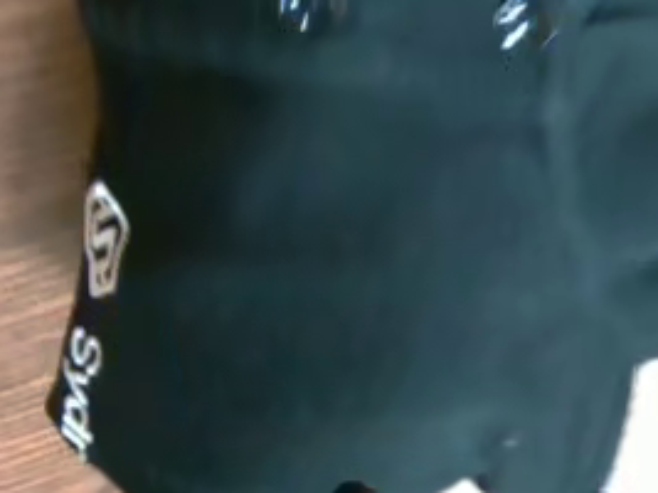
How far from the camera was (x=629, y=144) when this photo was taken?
18.6 cm

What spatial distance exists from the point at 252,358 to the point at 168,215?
0.034 meters

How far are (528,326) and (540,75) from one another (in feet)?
0.202

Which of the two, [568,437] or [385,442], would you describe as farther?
[568,437]

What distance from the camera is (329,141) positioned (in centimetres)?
15.9

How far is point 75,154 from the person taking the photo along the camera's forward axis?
223 mm

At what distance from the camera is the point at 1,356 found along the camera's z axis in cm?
25.0

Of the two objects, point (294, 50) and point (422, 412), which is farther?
point (422, 412)

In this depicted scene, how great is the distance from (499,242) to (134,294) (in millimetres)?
77

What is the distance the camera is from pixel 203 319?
0.170 m

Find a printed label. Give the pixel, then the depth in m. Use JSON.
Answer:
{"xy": [94, 329], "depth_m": 0.180}

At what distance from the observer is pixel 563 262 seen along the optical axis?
0.610 feet

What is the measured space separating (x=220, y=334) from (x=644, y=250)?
108 mm

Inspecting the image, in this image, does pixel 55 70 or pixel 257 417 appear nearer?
pixel 257 417

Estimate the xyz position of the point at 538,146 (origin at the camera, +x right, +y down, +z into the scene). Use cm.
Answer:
(4.6, -2.2, 16.9)

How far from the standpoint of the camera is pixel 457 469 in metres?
0.206

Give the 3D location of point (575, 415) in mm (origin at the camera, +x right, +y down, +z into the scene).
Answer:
(69, 48, 218)

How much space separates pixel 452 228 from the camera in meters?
0.168
